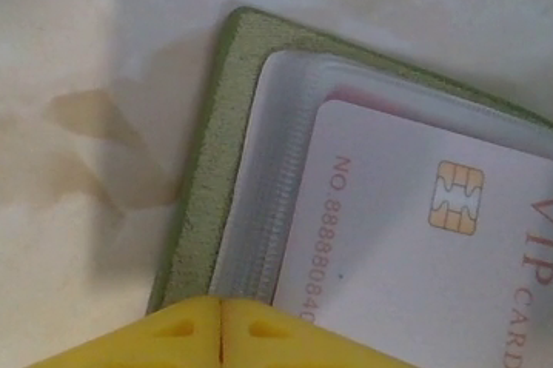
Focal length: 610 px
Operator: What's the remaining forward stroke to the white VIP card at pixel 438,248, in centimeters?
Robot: 1.3cm
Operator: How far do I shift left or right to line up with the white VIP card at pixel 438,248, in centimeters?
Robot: Right: 3.6cm
